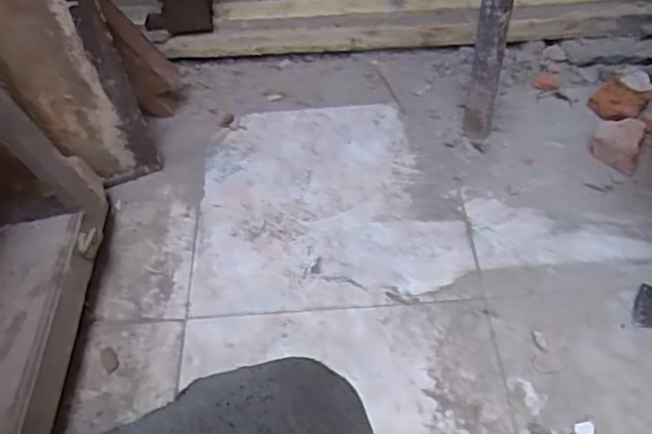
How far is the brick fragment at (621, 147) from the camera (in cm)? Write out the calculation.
Opposite edges: (637, 118), (622, 173)
Actual size ≈ 8.6 cm
Size in the image = √((637 - 622)² + (173 - 118)²) = 57 px
Focal length ≈ 620 px
Depth = focal length × actual size / size in the image = 620 × 8.6 / 57 = 93.5 cm
